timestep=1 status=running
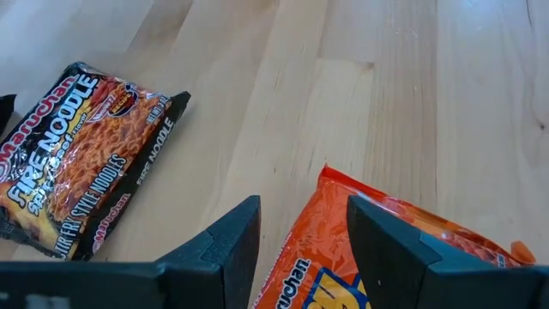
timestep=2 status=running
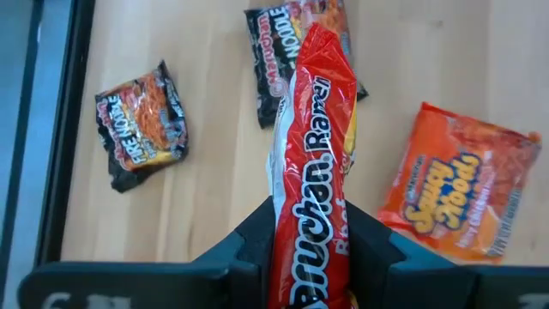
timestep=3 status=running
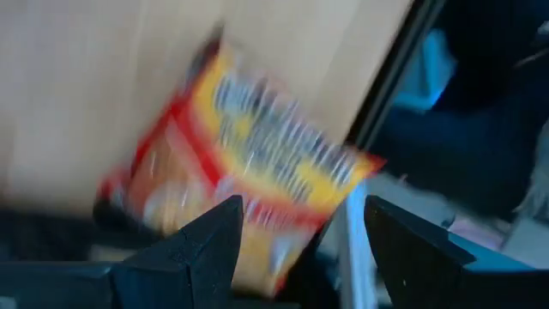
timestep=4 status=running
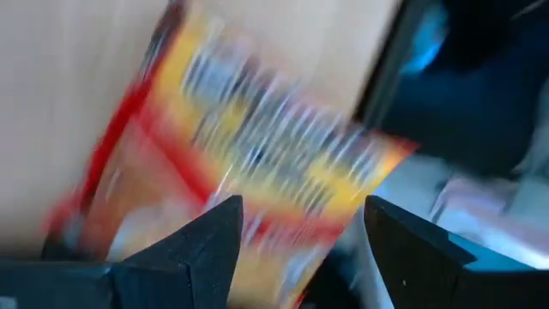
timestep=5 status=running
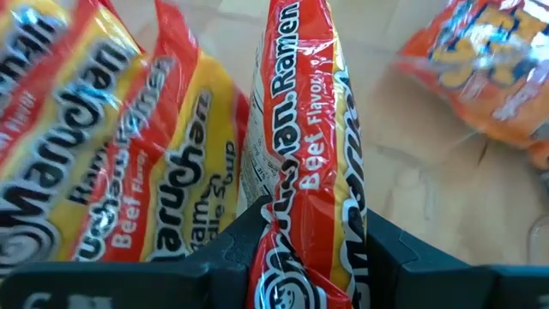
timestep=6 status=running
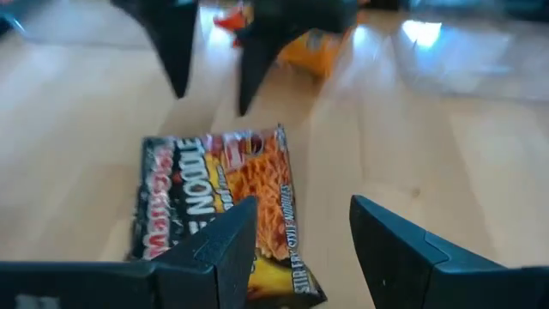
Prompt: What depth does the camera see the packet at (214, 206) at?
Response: 183 mm.

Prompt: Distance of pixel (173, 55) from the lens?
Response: 208 mm.

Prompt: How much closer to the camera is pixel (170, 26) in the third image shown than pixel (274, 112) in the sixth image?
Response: 70 mm.

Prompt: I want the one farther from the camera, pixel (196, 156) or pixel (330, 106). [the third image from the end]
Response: Pixel (330, 106).

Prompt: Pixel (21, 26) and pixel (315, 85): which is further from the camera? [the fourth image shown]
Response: Pixel (315, 85).

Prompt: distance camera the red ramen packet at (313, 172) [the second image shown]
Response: 85 mm.

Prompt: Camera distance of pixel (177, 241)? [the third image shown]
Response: 68 mm.

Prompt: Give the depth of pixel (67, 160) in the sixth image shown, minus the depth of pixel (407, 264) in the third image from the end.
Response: 163 mm.

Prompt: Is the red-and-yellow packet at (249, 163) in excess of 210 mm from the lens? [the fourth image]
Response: Nope.

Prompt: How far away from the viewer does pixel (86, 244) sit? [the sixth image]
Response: 197 mm.

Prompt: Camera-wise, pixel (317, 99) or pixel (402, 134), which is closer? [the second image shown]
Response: Pixel (317, 99).

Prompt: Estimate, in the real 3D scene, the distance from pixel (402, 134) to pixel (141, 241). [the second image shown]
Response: 364 mm.

